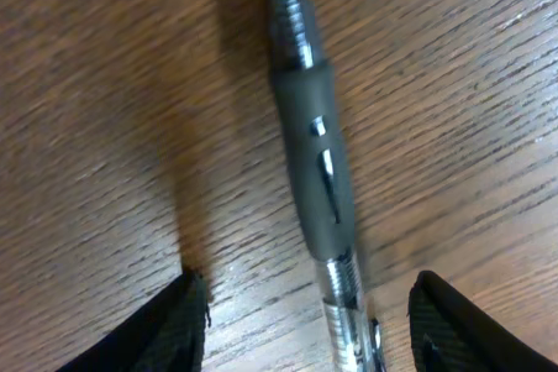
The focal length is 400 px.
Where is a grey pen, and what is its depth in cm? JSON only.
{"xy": [303, 71], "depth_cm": 7.0}
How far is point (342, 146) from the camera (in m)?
0.08
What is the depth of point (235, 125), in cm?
7.9
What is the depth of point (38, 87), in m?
0.07
